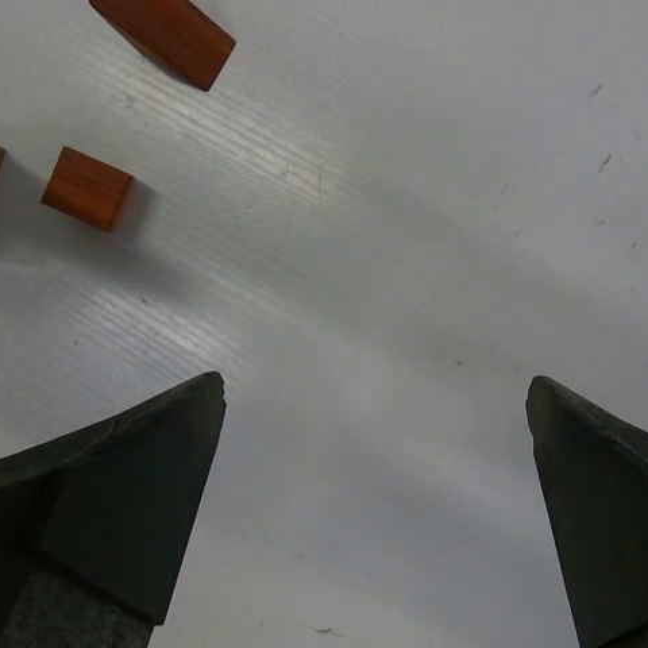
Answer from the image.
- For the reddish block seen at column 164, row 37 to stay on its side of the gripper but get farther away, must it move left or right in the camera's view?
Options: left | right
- left
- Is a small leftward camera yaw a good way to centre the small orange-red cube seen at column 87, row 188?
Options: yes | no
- yes
